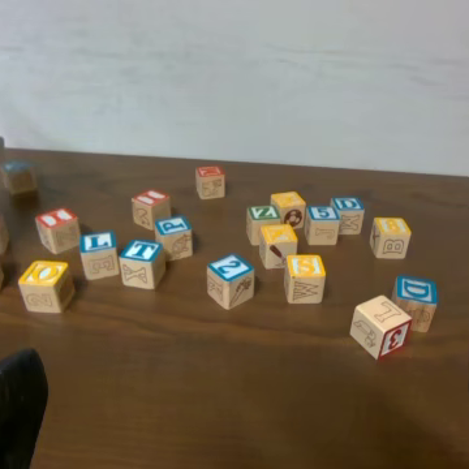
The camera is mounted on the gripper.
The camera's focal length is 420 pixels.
camera to the yellow-faced cube near (391,233) distance pls
Answer in a sentence.
The distance from the camera to the yellow-faced cube near (391,233) is 15.9 inches.
Work out how far the wooden cube near (379,331) is from the camera's viewpoint. Answer in a sentence.
The wooden cube near (379,331) has a depth from the camera of 11.8 inches.
open gripper how much for the yellow-faced cube near (391,233)? Answer in a sentence.
Side to side, the width of the yellow-faced cube near (391,233) is about 1.4 inches.
